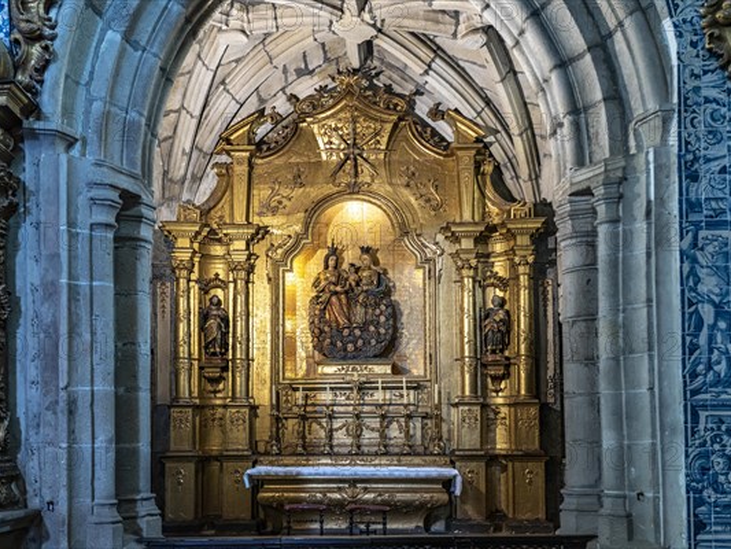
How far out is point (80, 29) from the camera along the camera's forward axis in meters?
7.89

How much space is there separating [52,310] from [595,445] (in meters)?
4.28

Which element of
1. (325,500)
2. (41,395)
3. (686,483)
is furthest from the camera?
(325,500)

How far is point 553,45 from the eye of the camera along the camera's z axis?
31.0 feet

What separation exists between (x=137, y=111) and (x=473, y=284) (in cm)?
620

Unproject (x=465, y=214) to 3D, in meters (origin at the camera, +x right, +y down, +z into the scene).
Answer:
(1.11, -0.66, 13.89)

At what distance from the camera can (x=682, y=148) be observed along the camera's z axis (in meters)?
6.51

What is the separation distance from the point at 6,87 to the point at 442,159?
7.69 metres

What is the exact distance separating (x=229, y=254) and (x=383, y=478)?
119 inches

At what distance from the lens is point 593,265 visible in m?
9.46

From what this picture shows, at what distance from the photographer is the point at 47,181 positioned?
763 cm

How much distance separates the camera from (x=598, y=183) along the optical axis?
8.83 m

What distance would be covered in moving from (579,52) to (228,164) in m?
5.96

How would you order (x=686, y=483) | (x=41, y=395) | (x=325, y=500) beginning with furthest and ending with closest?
(x=325, y=500), (x=41, y=395), (x=686, y=483)

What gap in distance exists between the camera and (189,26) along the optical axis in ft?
29.6

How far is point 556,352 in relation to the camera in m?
13.6

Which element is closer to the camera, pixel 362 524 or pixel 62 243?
pixel 62 243

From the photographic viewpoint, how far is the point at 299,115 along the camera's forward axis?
14.4 m

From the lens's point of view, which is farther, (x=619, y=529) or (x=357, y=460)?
(x=357, y=460)

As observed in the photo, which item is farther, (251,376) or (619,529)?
(251,376)

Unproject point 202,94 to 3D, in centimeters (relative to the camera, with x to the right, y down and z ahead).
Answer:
(-179, -198, 1374)

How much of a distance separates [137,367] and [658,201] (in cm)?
370

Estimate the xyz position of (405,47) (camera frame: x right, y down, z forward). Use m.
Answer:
(0.44, -2.50, 13.82)
